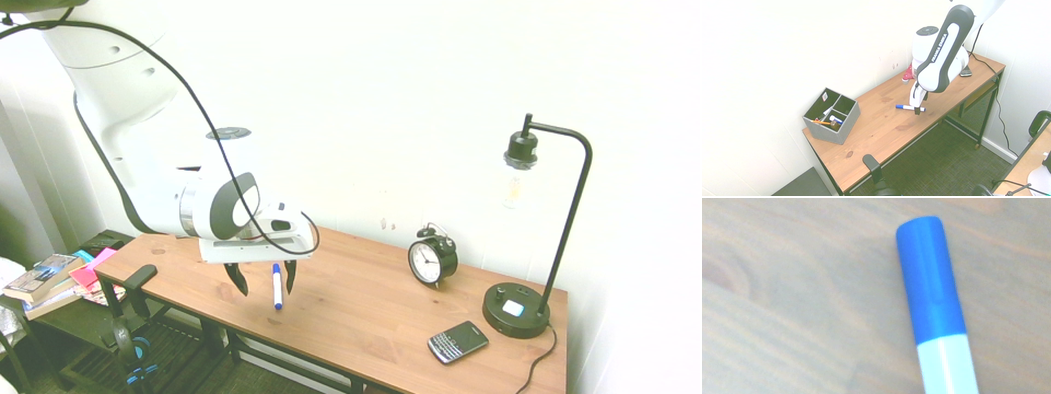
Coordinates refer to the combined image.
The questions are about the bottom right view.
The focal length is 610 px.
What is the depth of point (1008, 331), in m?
0.188
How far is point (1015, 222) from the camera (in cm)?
19.4
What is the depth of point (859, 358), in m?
0.184
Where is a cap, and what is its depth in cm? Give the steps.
Pixel: (930, 281)
Opposite edges: (915, 218), (941, 336)
Apparent span = √((941 − 915)² + (336 − 218)²) = 121 px
Actual span ≈ 3.6 cm
Depth = focal length × actual span ÷ apparent span = 610 × 3.6 ÷ 121 = 18.1 cm
